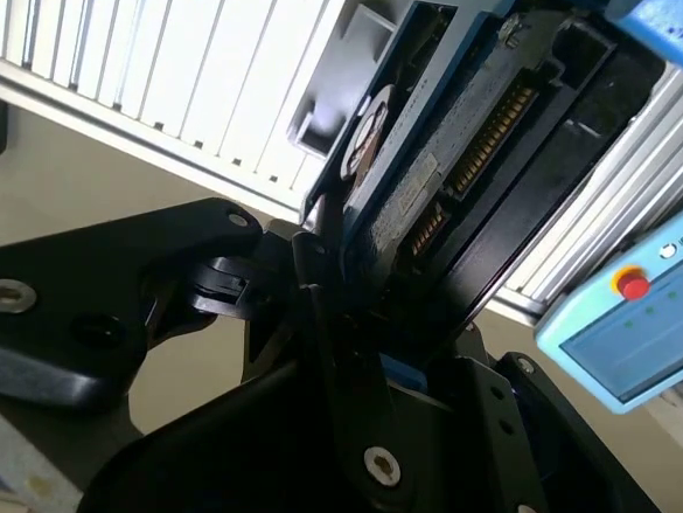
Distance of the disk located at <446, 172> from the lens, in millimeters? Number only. 100
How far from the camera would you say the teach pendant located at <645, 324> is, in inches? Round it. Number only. 21
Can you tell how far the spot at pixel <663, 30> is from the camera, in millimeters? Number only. 69
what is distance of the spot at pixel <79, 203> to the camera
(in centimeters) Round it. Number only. 137
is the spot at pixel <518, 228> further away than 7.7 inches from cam No
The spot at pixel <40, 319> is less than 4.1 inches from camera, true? Yes
